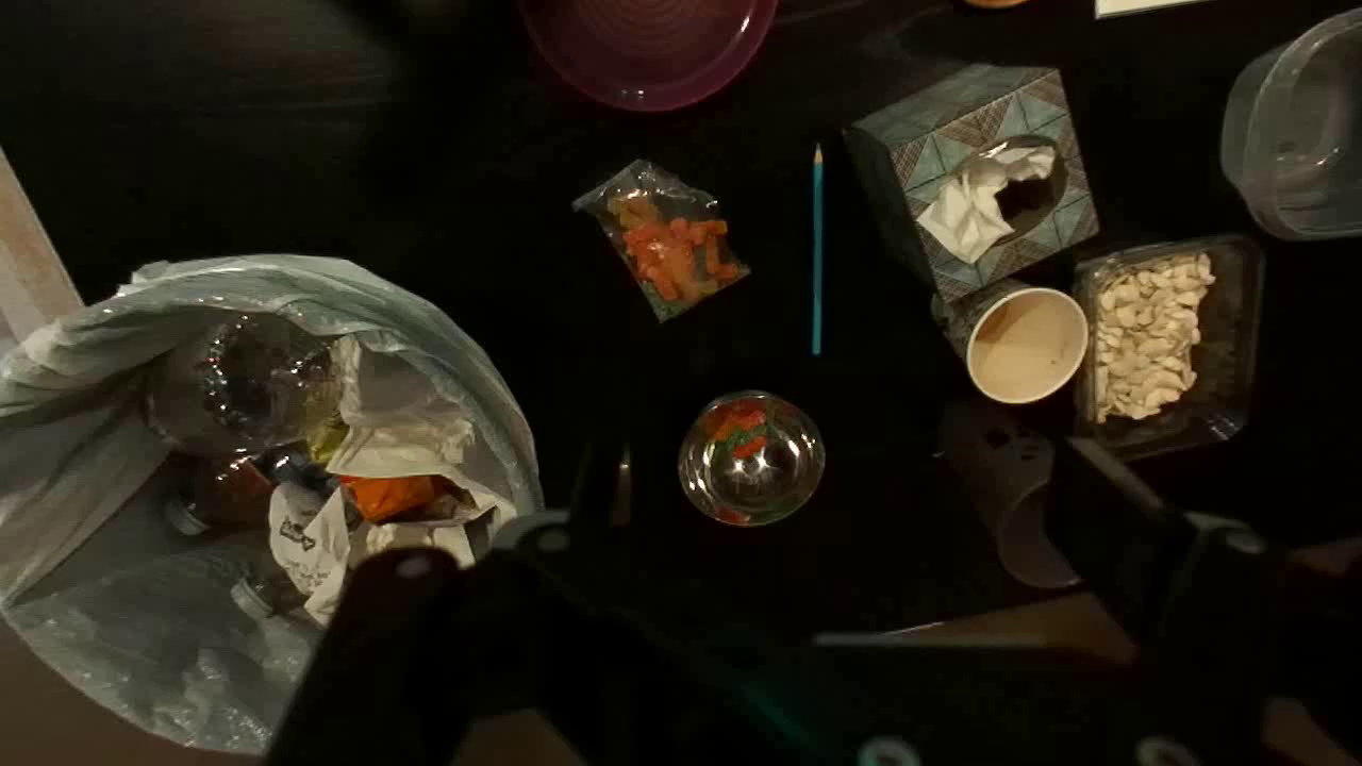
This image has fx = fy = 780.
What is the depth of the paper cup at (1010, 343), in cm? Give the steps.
True size ≈ 8.7 cm
Edge pixels: (965, 362), (1082, 314)
Size in the image = √((1082 - 965)² + (362 - 314)²) = 126 px
Distance from the camera = focal length × true size / size in the image = 780 × 8.7 / 126 = 53.9 cm
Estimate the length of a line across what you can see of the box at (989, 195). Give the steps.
True size ≈ 14.5 cm
Edge pixels: (937, 82), (1023, 266)
Size in the image = √((1023 - 937)² + (266 - 82)²) = 203 px
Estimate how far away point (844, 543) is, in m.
0.75
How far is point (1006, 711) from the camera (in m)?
0.09
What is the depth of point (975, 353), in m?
0.59
